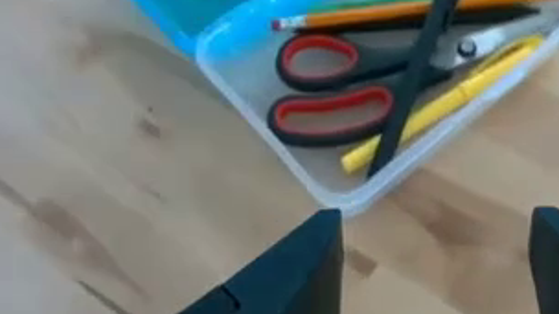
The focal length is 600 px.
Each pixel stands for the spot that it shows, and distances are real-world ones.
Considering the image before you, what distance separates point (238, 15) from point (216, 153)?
7.7cm

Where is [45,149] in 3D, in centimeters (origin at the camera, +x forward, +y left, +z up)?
(37.1, 13.0, 0.5)

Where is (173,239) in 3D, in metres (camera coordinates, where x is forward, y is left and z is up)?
(0.322, 0.052, -0.042)

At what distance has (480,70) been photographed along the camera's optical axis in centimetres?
31.5

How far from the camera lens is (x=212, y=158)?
0.341 m

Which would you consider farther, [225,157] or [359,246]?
[225,157]

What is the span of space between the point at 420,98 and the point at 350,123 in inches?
1.60

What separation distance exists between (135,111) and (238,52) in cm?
7.1

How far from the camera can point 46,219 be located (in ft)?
1.136

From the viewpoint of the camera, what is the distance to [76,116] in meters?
0.378

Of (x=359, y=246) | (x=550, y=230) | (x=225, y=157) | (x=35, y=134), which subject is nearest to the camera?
(x=550, y=230)

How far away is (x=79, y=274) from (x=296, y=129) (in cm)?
13.1

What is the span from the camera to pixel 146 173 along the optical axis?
346 millimetres

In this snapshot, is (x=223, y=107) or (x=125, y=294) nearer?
(x=125, y=294)

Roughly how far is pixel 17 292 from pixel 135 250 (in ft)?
0.197

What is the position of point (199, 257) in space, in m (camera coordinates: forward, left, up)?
(0.314, 0.038, -0.050)

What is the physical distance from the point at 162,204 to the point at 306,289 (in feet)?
0.875

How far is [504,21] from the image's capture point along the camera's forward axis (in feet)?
1.081

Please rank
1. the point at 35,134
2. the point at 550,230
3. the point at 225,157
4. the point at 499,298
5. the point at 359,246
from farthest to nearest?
the point at 35,134, the point at 225,157, the point at 359,246, the point at 499,298, the point at 550,230

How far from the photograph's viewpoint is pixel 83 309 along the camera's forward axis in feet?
1.031

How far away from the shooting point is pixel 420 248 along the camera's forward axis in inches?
11.30

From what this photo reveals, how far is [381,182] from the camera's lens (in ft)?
0.893

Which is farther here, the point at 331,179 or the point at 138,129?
the point at 138,129
